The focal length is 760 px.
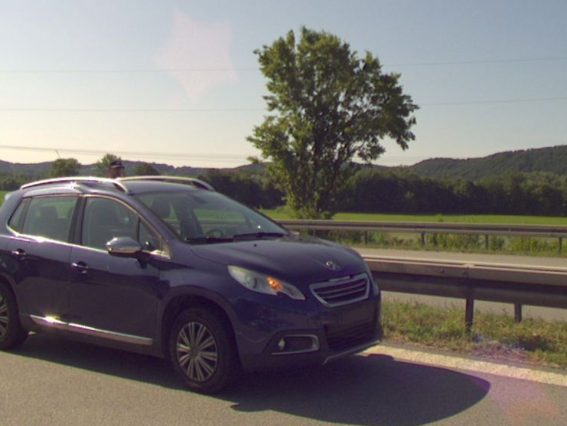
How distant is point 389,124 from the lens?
29422 millimetres

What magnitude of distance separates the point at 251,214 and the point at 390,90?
24415 millimetres

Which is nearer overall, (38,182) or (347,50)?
(38,182)

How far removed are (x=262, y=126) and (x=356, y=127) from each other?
12.5ft

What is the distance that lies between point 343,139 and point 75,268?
2485cm

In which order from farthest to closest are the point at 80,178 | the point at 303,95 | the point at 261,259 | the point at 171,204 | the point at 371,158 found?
1. the point at 303,95
2. the point at 371,158
3. the point at 171,204
4. the point at 80,178
5. the point at 261,259

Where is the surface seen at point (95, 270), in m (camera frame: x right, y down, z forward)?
(-1.51, 0.45, 6.07)

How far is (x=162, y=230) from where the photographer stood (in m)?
5.79

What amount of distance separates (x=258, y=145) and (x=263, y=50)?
14.4 ft

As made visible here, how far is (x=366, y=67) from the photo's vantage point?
99.9ft

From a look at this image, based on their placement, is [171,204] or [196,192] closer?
[196,192]

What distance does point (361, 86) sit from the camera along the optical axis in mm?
30676

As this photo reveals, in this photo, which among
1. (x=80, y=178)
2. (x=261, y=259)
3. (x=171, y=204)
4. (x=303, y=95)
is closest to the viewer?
(x=261, y=259)

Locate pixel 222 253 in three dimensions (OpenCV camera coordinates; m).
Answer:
(-0.44, 0.28, 5.44)

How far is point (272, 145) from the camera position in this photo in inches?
1174

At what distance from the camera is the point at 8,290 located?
6.76 metres

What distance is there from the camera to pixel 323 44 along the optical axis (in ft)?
97.4

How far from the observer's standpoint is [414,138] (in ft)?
97.5

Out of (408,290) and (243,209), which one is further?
(408,290)

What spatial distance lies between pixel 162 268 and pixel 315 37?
27024 mm

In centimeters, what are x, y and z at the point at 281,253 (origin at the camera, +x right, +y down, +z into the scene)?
(-1, 29, 557)

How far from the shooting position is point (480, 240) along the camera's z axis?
24.9m

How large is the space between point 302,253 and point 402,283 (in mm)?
2106
